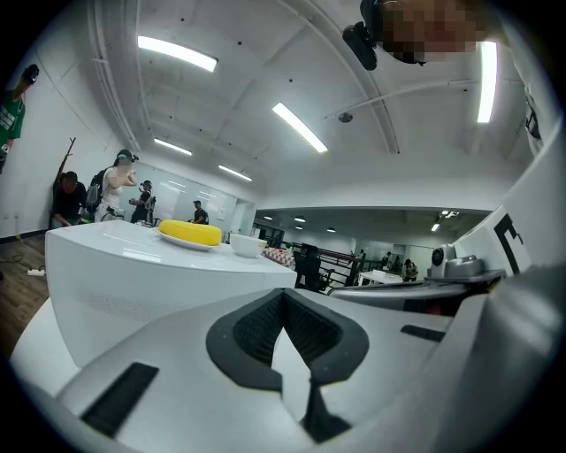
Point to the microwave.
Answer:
(133, 273)

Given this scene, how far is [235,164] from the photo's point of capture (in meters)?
4.81

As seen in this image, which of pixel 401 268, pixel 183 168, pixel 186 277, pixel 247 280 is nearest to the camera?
pixel 186 277

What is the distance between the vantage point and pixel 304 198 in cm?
382.3

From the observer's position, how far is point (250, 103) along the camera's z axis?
225.9 cm

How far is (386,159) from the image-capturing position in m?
2.34

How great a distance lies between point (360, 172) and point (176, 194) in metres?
5.60

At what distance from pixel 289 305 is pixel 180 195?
17.584 feet

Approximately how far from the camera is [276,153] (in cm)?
392.9

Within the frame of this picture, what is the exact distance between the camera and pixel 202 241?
0.27 m

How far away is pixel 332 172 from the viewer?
3256mm

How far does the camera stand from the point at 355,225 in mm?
4126

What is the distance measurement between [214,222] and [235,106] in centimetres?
380.3

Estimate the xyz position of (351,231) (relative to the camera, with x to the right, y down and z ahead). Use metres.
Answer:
(2.306, 0.209, 4.184)

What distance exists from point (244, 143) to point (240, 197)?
2.11m

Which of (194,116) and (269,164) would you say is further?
(269,164)

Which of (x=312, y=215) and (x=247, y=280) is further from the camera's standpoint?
(x=312, y=215)

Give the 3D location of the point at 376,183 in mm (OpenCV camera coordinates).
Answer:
(2027, -902, 2482)
